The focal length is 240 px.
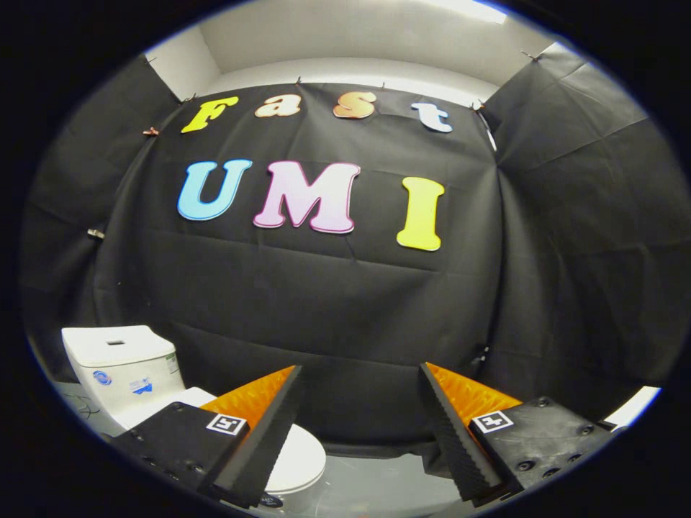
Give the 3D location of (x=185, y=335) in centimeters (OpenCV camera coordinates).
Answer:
(-62.6, 32.5, 71.2)

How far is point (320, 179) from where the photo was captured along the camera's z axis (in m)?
0.811

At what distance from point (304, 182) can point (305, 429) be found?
104.5 centimetres

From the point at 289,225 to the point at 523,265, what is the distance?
0.828 metres

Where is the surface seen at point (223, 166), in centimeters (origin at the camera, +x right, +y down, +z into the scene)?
(-53.0, -45.7, 84.6)

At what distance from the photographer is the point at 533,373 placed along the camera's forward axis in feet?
1.650

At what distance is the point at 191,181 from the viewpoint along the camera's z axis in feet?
2.750

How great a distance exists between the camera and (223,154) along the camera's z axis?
86.1 centimetres

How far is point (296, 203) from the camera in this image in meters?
0.796

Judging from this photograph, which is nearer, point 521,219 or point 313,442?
point 313,442

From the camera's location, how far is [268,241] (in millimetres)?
773

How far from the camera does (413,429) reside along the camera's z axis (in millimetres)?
631

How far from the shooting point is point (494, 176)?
2.615 feet

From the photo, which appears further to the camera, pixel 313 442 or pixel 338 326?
pixel 338 326

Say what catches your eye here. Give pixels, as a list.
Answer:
- white tank (120, 363)
- toilet lid (296, 453)

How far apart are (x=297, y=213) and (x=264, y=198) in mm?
151

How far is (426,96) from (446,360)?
1.427 metres
